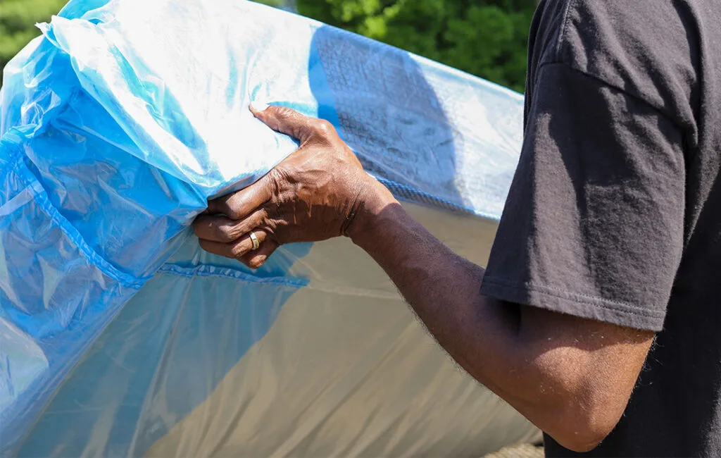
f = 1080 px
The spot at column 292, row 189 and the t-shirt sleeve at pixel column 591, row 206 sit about 34.2 cm from each other.
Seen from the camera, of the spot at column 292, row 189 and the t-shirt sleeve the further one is the spot at column 292, row 189.
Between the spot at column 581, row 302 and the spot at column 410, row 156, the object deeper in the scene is the spot at column 410, row 156.
